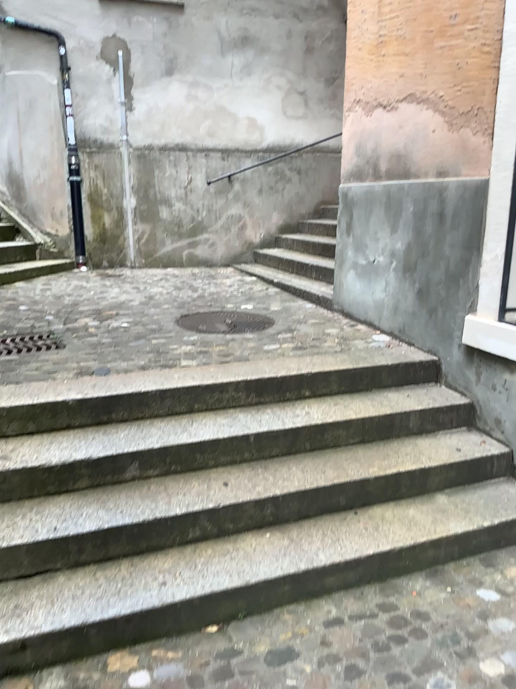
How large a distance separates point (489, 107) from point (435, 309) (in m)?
1.11

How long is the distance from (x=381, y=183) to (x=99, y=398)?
7.44ft

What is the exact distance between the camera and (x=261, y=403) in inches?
117

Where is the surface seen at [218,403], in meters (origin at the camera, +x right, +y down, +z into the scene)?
(-0.20, 0.34, 2.92)

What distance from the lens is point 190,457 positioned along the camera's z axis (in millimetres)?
2635

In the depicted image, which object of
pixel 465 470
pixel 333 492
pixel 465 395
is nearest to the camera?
pixel 333 492

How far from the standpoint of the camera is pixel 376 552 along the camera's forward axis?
2.34m

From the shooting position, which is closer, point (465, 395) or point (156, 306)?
point (465, 395)

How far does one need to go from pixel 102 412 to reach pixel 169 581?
3.05 ft

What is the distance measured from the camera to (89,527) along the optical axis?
219cm

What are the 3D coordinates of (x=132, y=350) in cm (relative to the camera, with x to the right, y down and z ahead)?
(-77, 8, 352)

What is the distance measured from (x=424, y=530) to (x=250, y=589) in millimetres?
853

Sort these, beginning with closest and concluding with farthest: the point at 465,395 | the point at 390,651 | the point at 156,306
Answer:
the point at 390,651
the point at 465,395
the point at 156,306

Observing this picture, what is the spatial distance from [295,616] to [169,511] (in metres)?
0.63

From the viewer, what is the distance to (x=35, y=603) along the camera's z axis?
6.62 feet

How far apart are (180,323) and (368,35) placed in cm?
231

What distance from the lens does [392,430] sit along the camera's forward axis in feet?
9.84

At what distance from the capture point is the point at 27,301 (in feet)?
16.3

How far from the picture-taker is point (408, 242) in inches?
139

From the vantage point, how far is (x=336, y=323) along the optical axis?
14.1 ft

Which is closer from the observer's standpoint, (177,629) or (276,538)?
(177,629)

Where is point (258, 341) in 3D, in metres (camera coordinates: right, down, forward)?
(0.01, 0.03, 3.72)

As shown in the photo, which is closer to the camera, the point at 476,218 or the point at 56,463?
the point at 56,463
